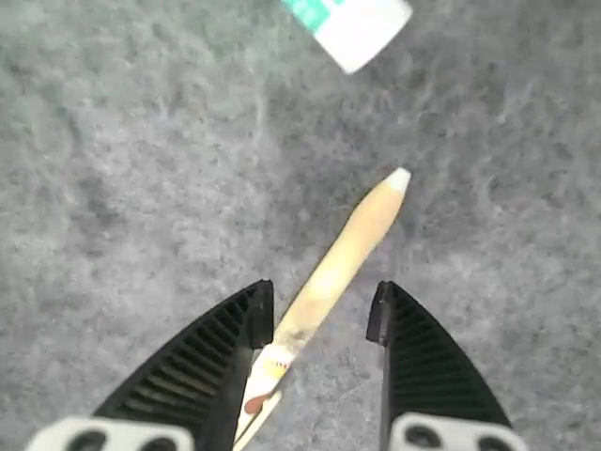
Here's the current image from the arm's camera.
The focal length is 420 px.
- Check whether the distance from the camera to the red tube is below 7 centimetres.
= no red tube visible
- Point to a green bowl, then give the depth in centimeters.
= no green bowl in this image
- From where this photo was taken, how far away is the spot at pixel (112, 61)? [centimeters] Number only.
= 11.4
